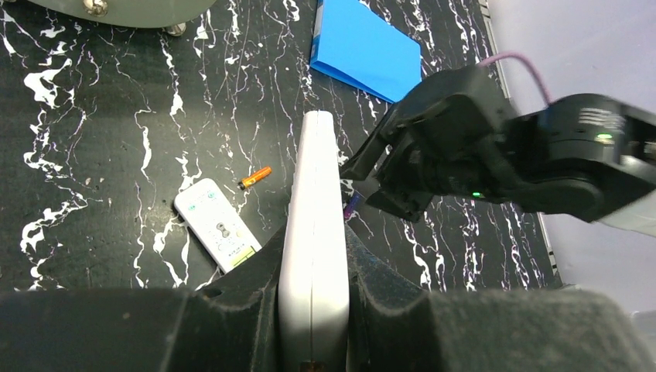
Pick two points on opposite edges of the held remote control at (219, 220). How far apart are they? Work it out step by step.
Actual size ≈ 4.9 cm
Edges: (197, 237), (235, 210)
Size in pixels = √((235 − 197)² + (237 − 210)²) = 47 px
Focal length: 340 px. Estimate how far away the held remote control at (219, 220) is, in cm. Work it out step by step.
Depth = focal length × actual size ÷ size in pixels = 340 × 4.9 ÷ 47 = 35.4 cm
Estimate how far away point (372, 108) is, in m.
0.55
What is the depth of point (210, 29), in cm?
43.9
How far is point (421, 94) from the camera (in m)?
0.27
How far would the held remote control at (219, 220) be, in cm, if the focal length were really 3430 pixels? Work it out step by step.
Depth = focal length × actual size ÷ size in pixels = 3430 × 4.9 ÷ 47 = 357.6 cm
